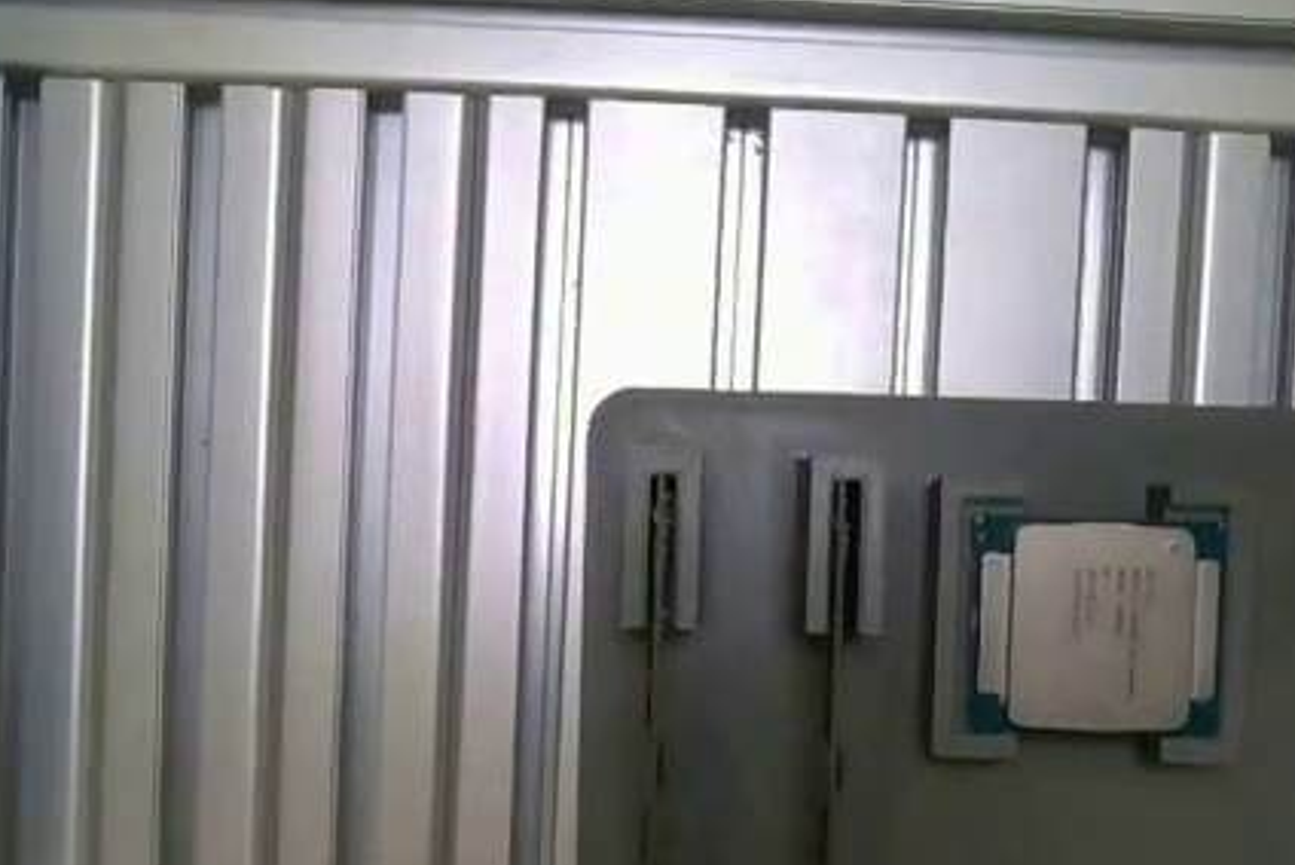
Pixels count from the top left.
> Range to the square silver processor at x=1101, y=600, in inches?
9.6
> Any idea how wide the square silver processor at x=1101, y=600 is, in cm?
3.8
